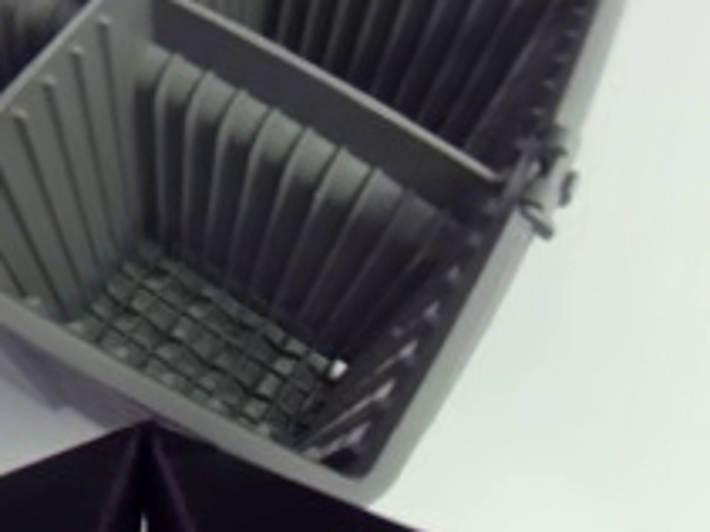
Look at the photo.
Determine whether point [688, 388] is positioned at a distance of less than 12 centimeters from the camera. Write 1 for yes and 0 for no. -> 0
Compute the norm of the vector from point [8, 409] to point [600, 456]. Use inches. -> 7.1 inches
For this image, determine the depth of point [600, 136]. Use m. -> 0.273 meters
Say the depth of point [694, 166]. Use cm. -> 28.2 centimeters
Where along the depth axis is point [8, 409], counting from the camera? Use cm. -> 19.5 centimeters
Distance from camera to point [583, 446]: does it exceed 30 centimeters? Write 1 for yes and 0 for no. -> 0
